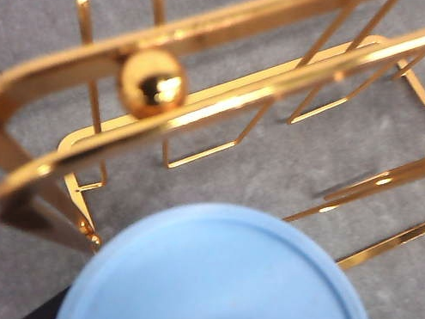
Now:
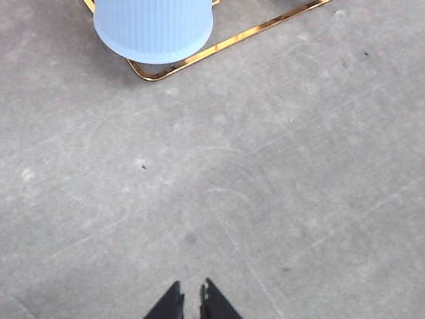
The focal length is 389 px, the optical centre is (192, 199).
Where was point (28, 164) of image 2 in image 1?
out of view
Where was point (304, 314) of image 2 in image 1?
out of view
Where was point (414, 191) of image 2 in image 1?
out of view
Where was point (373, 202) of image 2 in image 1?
out of view
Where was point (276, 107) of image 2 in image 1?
out of view
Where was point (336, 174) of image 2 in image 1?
out of view
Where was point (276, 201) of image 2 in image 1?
out of view
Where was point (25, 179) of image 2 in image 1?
out of view
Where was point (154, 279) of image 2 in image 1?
out of view
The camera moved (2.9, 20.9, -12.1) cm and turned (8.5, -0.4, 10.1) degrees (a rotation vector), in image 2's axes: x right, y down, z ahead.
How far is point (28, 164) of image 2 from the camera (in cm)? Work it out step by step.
Same point in image 1: out of view, so can't triangulate
Estimated depth ≈ 28.0 cm
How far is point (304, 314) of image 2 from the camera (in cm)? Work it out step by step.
Same point in image 1: out of view, so can't triangulate
Estimated depth ≈ 25.4 cm
